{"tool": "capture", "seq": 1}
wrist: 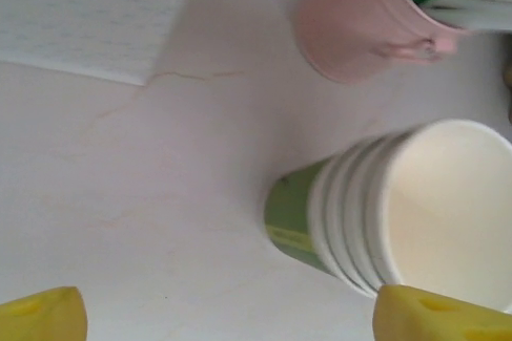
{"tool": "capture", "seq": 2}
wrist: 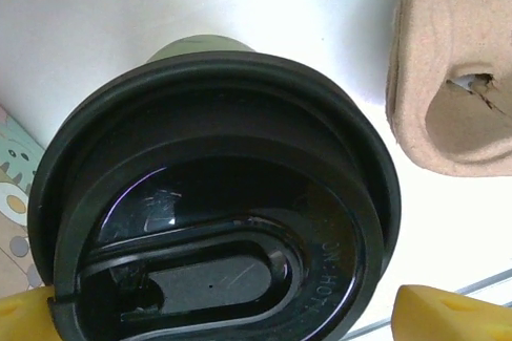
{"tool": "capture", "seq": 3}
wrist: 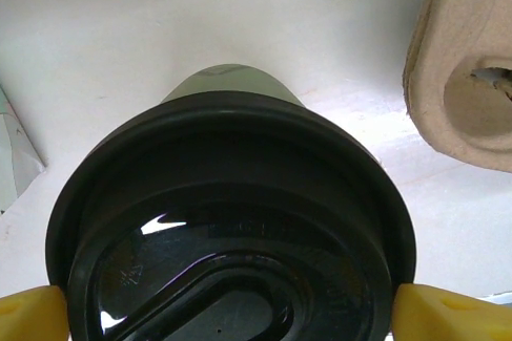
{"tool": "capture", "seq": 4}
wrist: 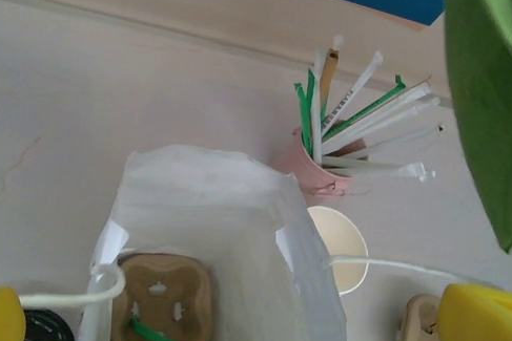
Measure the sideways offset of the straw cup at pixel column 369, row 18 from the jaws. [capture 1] 9.3 centimeters to the right
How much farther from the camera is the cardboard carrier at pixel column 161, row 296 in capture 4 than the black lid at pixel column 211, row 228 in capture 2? 38.3 centimeters
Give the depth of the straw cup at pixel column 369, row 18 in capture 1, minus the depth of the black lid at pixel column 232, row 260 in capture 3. 19.1 centimeters
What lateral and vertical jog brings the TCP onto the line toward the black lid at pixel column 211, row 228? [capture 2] 0.4 centimeters to the left, 2.3 centimeters up
